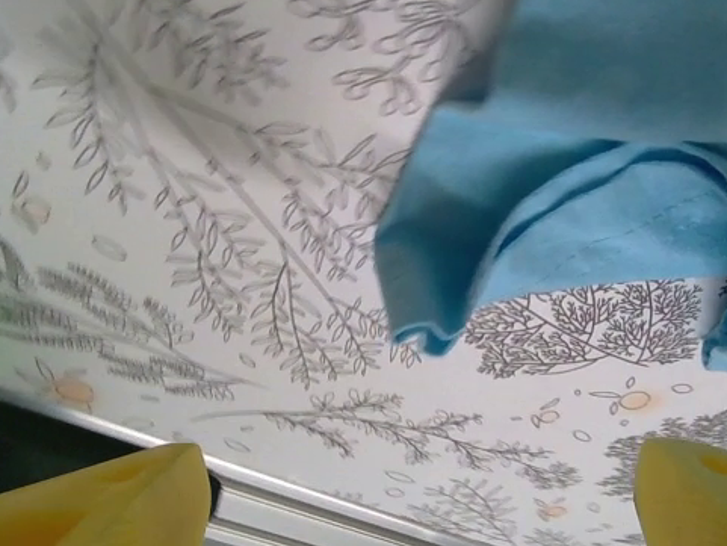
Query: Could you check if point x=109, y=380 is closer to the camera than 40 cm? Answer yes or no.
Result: Yes.
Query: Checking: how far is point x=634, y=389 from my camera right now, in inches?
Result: Approximately 6.6 in.
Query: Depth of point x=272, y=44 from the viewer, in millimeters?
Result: Approximately 104 mm.
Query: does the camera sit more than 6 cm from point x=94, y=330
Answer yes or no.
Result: Yes.
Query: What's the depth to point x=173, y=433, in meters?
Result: Approximately 0.193 m.
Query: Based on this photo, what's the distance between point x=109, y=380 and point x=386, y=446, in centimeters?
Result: Approximately 8.6 cm.
